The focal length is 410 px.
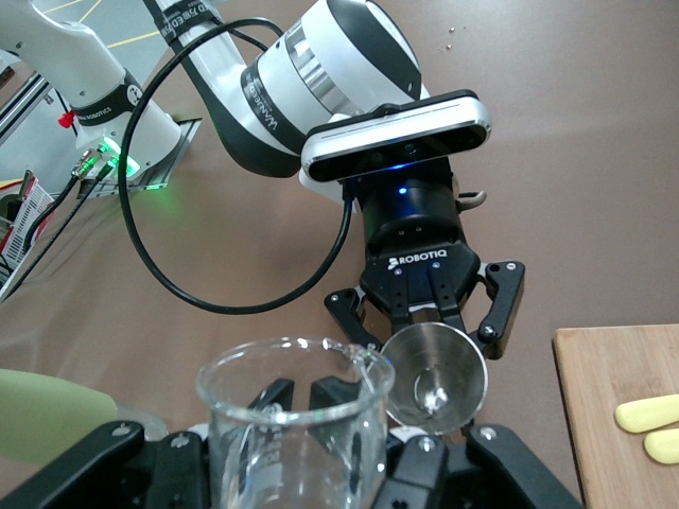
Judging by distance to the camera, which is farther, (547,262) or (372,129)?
(547,262)

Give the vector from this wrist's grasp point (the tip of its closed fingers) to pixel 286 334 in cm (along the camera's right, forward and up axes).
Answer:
(-5.5, 32.7, -3.4)

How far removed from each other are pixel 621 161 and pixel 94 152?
83.9cm

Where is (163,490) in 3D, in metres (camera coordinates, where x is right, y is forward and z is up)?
(-0.041, 0.093, -0.054)

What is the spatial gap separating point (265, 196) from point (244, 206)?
37 millimetres

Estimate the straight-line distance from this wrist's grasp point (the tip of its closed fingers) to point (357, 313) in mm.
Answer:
117

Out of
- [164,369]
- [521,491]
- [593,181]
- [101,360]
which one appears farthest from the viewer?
[101,360]

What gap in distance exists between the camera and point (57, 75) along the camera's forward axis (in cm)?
63.4

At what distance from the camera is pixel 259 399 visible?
0.134 metres

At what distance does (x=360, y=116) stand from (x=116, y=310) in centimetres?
51.8

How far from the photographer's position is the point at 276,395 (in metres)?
0.143

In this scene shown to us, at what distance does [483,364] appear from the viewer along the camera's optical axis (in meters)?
0.194

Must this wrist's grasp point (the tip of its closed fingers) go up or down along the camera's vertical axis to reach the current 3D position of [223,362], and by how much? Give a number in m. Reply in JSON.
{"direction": "up", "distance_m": 0.025}

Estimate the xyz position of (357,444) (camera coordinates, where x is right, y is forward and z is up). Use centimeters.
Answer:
(0.4, 11.1, -5.1)

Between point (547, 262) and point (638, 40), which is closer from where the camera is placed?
point (547, 262)

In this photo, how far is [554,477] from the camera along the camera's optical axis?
9.1 cm

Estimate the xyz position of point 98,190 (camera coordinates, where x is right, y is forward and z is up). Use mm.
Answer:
(-482, 804, 130)

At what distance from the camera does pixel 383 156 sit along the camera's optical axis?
24.1 centimetres

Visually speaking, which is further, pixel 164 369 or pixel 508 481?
pixel 164 369

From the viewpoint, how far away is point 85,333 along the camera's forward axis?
593mm

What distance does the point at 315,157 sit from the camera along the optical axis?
0.795ft

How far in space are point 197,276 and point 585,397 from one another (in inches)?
19.33

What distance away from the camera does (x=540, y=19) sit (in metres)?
0.689

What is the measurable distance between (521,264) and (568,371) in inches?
6.45

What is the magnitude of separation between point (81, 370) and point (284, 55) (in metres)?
0.510

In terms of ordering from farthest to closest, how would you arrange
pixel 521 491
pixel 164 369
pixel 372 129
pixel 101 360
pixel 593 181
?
pixel 101 360, pixel 164 369, pixel 593 181, pixel 372 129, pixel 521 491

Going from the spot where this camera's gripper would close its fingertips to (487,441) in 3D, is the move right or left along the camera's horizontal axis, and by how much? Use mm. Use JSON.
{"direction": "right", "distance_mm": 47}
